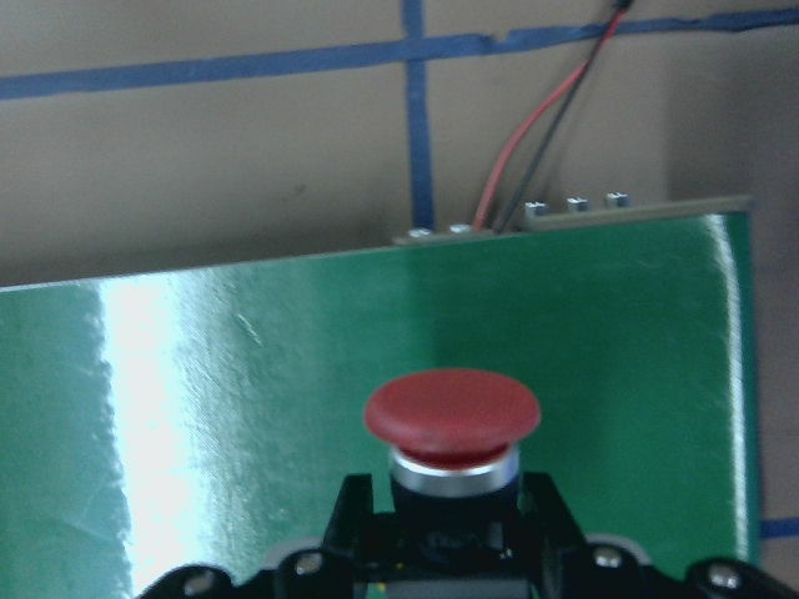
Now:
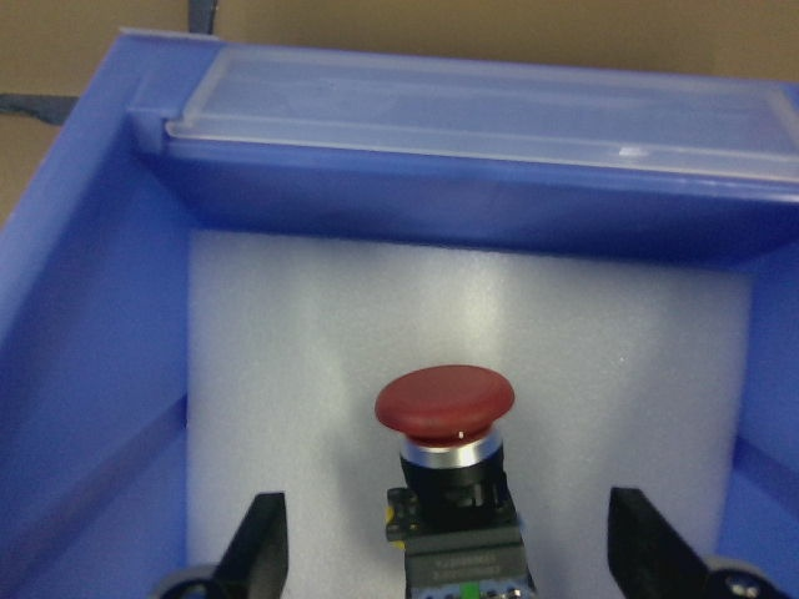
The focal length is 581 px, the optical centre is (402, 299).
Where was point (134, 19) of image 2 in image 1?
out of view
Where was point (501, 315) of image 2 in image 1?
out of view
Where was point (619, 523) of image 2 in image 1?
on the gripper
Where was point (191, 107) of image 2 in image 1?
out of view
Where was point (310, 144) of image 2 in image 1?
out of view
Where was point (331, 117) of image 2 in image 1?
out of view
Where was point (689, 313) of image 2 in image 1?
out of view
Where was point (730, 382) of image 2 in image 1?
out of view
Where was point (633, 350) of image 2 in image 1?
out of view
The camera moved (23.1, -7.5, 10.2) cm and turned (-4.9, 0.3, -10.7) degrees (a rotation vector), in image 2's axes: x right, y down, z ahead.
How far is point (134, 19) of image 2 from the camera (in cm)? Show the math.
Match in image 1: out of view, so can't triangulate
Depth by eye ≈ 19.8 cm
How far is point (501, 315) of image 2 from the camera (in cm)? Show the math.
Match in image 1: out of view, so can't triangulate
Depth by eye ≈ 18.3 cm
